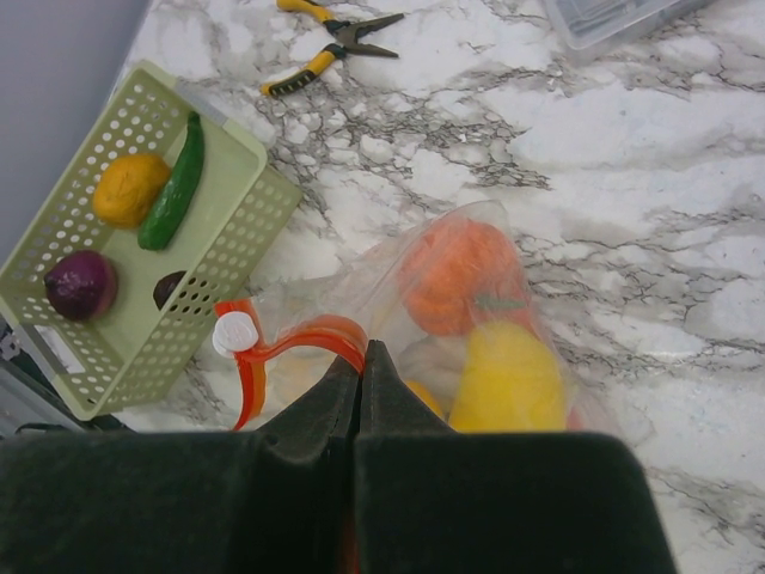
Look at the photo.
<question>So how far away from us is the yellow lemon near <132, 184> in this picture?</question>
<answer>Around 47.5 cm.</answer>
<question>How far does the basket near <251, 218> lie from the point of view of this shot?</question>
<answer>Estimated at 42.0 cm.</answer>
